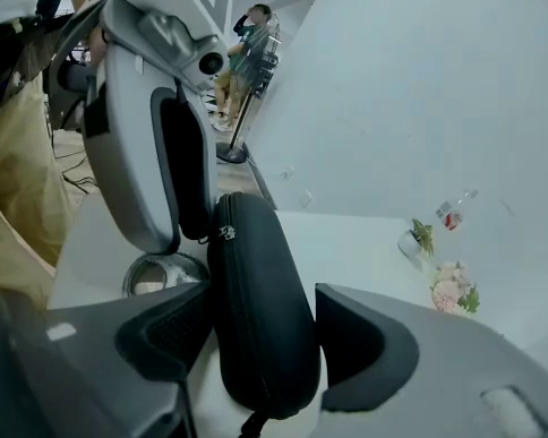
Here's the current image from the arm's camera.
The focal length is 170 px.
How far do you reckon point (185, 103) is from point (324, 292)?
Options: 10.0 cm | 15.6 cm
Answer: 15.6 cm
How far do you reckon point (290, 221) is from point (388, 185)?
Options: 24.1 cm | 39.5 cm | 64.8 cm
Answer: 64.8 cm
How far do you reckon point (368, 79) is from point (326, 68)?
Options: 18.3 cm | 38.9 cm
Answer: 38.9 cm
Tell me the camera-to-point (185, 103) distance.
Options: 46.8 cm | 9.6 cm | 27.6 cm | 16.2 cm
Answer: 9.6 cm
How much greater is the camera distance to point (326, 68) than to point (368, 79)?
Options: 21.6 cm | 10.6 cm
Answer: 21.6 cm
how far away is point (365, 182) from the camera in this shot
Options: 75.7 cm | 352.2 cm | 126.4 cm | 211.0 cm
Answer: 75.7 cm
